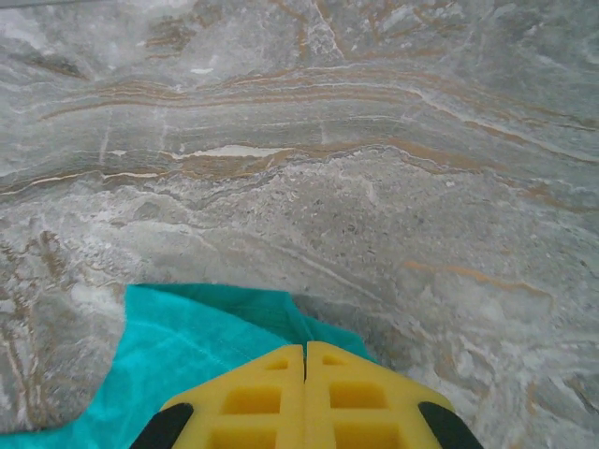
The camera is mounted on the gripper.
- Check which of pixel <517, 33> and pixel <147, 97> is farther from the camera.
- Pixel <147, 97>
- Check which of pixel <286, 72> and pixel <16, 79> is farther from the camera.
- Pixel <16, 79>
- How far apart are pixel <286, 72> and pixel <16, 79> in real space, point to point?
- 7.4 inches
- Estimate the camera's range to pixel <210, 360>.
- 7.3 inches
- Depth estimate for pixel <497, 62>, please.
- 7.4 inches
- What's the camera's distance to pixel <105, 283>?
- 8.2 inches
